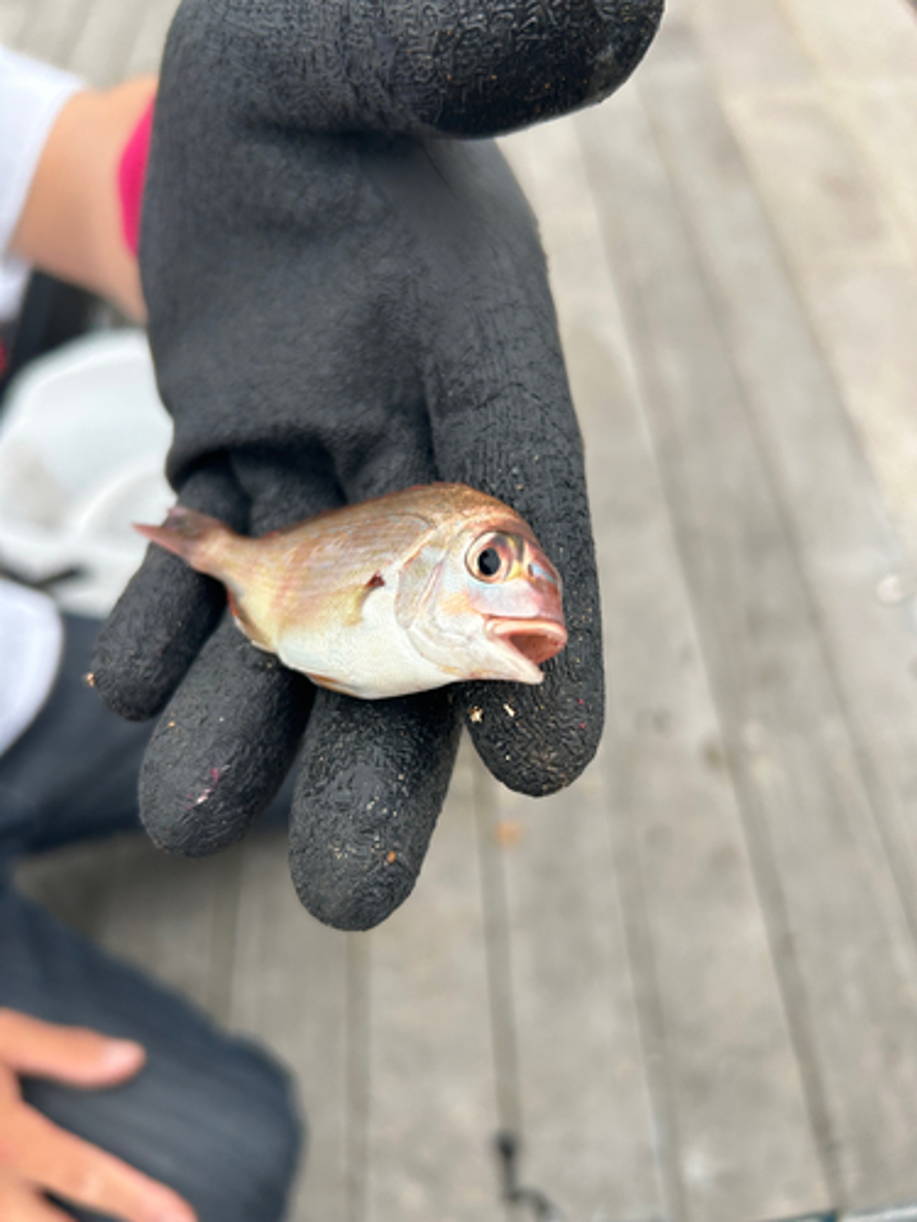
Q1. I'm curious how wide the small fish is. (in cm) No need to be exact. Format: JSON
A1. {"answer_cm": 4}

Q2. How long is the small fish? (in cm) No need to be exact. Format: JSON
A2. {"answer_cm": 8}

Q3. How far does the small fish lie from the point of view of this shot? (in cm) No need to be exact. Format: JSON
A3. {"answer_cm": 24}

